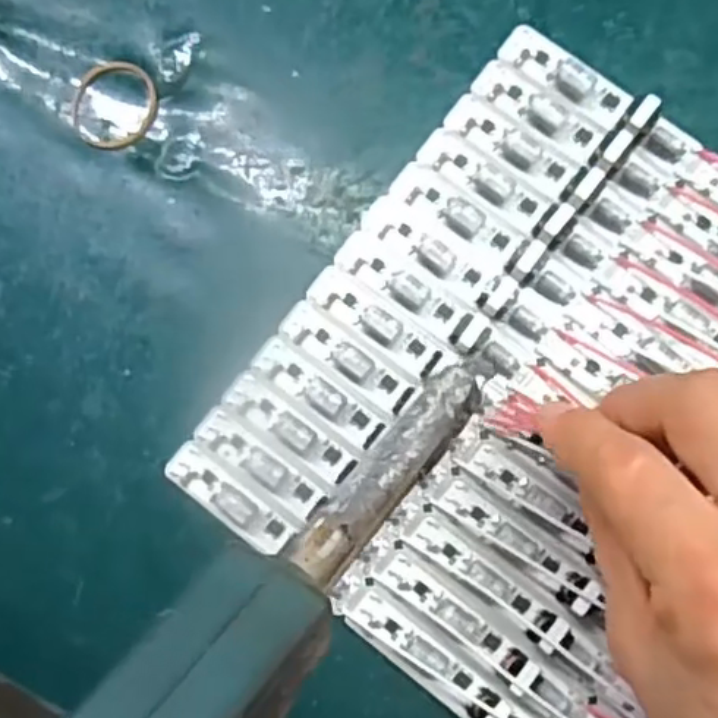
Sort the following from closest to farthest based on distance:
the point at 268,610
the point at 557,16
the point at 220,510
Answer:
the point at 268,610, the point at 220,510, the point at 557,16

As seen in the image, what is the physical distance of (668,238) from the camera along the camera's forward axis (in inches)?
11.36

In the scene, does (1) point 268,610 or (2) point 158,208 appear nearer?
(1) point 268,610

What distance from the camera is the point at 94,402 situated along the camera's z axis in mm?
285

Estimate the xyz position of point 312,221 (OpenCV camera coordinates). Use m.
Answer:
(-0.016, -0.046, 0.292)

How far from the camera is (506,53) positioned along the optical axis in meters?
0.299

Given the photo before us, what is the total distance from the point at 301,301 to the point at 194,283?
3.8 centimetres

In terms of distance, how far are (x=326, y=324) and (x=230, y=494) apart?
0.211ft

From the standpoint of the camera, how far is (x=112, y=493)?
0.280m

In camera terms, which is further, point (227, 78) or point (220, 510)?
point (227, 78)

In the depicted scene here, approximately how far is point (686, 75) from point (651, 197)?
44 mm

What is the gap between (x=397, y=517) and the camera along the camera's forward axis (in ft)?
0.907

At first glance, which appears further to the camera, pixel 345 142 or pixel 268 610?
pixel 345 142

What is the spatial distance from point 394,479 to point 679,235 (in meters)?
0.140

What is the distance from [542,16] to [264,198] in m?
0.113

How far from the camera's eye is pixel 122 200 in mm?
295

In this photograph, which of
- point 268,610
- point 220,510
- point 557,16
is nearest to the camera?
point 268,610

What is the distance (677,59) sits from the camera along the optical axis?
299 millimetres

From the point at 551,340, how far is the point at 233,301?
0.347 feet

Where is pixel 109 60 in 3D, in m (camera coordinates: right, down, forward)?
(-0.089, -0.105, 0.303)

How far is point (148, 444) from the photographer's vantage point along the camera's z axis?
283mm

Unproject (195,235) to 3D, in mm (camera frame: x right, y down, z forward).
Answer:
(-57, -42, 294)

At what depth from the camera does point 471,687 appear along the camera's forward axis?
0.877 ft
